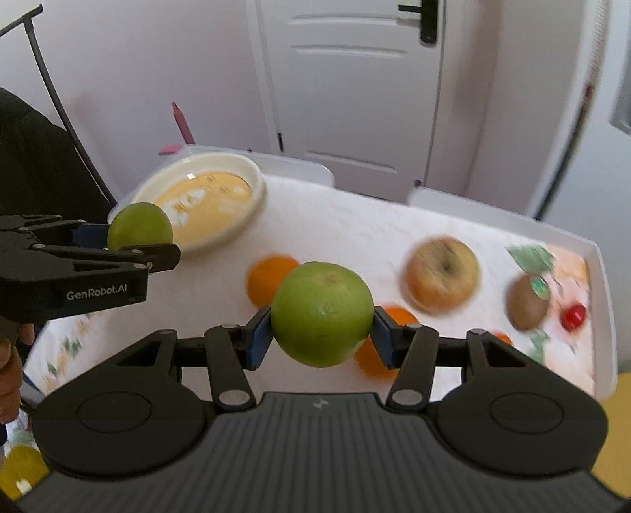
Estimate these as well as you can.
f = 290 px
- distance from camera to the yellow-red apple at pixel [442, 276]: 231 millimetres.
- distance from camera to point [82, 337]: 261 millimetres.
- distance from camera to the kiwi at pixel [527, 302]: 229 millimetres.
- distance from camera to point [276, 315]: 120 millimetres.
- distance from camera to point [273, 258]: 274 millimetres.
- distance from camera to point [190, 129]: 978 millimetres.
